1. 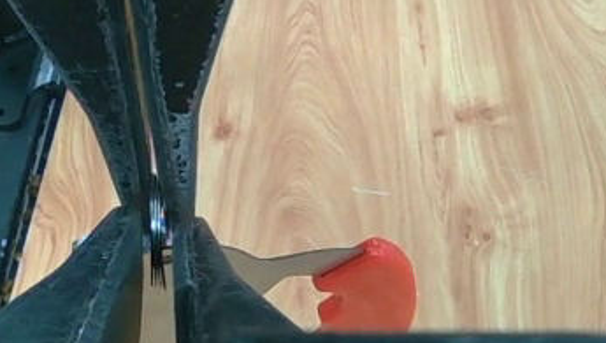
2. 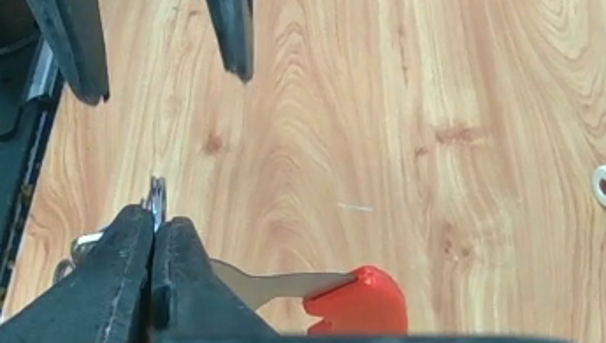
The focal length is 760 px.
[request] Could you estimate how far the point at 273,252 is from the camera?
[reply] 48.0 centimeters
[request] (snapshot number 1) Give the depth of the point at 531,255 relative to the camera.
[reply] 46.8 centimeters
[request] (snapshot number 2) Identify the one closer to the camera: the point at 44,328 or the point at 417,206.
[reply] the point at 44,328
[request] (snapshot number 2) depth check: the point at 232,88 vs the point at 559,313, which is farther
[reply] the point at 232,88
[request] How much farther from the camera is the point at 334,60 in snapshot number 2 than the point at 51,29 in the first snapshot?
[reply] 47.0 centimeters
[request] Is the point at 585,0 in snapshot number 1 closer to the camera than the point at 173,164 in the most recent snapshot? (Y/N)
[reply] N
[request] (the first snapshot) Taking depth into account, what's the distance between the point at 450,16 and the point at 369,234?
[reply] 19.6 centimeters
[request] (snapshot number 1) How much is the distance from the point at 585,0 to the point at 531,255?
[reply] 22.5 centimeters
